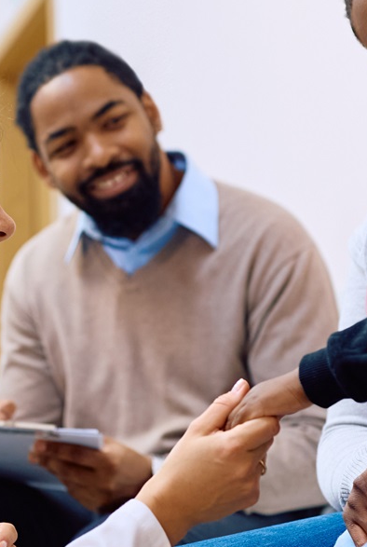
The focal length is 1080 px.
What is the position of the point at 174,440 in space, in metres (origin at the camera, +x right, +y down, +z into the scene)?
(-0.01, 0.28, 1.83)

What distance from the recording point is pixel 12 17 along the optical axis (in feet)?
13.1

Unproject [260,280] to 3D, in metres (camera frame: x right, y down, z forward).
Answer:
(0.13, 0.01, 1.83)

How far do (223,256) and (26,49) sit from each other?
7.66 ft

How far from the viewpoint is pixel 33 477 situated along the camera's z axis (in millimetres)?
1783

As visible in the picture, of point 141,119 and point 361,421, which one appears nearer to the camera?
point 361,421

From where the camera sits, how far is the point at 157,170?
205 cm

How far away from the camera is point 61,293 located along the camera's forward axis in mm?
2055

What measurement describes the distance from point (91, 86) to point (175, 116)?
0.91 ft

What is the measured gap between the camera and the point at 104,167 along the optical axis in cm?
207

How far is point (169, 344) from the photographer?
1.88 metres

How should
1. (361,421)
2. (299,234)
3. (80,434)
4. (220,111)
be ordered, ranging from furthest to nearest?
(220,111) > (299,234) > (80,434) > (361,421)

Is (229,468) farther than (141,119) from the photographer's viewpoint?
No

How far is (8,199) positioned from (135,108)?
79.5 inches

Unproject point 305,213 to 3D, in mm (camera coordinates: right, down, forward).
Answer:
(228, -112, 2013)

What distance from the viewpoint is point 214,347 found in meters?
1.81

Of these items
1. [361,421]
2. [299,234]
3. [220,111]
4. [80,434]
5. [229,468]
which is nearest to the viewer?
[229,468]

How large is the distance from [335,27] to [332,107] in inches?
5.2

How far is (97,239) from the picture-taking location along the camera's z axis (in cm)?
206

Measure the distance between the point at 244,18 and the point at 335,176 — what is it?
1.33 ft

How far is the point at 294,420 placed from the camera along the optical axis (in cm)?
167

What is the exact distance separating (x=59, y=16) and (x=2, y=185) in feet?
2.86

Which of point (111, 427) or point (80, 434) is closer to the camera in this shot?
point (80, 434)
